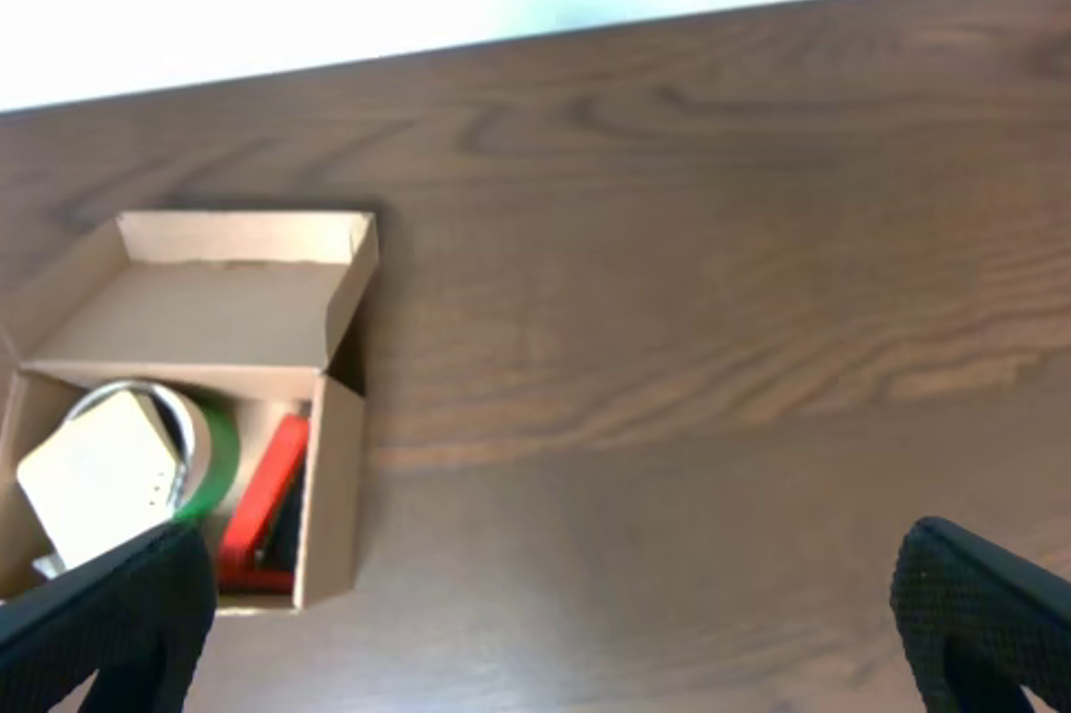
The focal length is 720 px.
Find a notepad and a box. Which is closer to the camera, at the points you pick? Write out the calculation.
Notepad: at (96, 477), depth ≈ 42.1 cm
Box: at (198, 302), depth ≈ 50.5 cm
Comparison: 42.1 < 50.5
Answer: notepad
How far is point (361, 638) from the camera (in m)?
0.49
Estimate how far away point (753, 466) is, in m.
0.51
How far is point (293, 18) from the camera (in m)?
0.56
